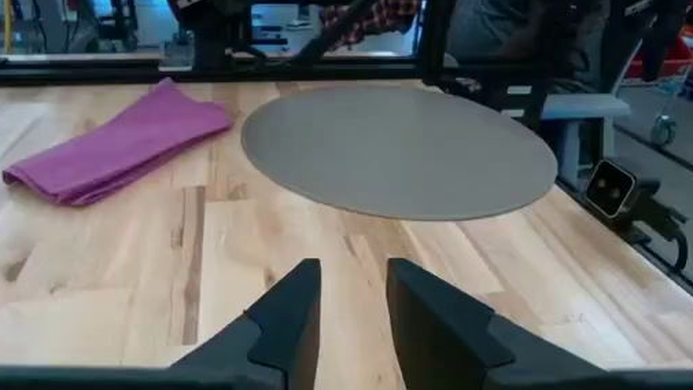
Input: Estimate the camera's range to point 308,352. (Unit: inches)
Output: 3.0 inches
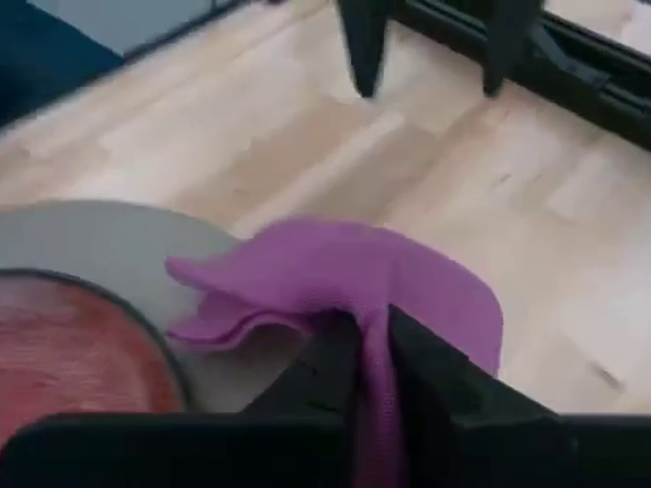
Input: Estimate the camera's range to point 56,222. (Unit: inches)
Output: 10.9 inches
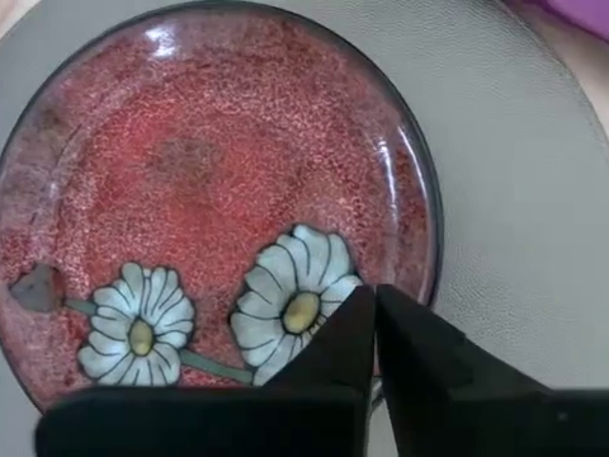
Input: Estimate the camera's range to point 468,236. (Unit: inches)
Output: 7.2 inches
